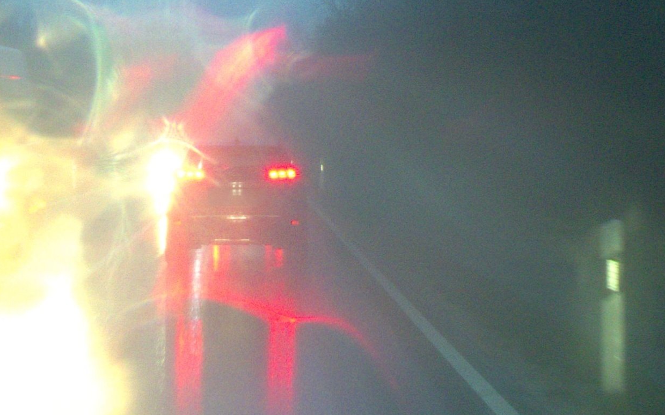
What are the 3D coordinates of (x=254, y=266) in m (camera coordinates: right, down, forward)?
(-0.90, 0.67, 21.29)

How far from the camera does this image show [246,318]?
21323 millimetres

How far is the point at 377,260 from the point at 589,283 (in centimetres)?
1014

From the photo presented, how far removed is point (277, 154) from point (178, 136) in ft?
3.82

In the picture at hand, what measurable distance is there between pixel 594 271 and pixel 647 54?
39438 millimetres

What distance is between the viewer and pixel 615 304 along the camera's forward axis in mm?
11236

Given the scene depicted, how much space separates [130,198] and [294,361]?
8.74ft

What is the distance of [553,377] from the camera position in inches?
461

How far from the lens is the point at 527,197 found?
37.3 feet

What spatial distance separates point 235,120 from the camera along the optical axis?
21.3 metres

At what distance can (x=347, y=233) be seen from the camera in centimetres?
2154

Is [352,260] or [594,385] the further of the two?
[352,260]

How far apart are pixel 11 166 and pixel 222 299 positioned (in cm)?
440

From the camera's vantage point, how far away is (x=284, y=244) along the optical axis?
2133 centimetres

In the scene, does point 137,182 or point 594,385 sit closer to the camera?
point 594,385

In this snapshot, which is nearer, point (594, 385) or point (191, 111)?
point (594, 385)

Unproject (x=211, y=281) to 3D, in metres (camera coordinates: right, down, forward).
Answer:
(-1.40, 0.85, 21.37)

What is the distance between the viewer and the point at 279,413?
21163 millimetres

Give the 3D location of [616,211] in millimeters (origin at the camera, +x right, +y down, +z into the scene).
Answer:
(1726, 24, 11237)

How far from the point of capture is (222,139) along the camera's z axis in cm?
2136

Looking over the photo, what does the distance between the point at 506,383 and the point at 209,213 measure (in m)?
10.1
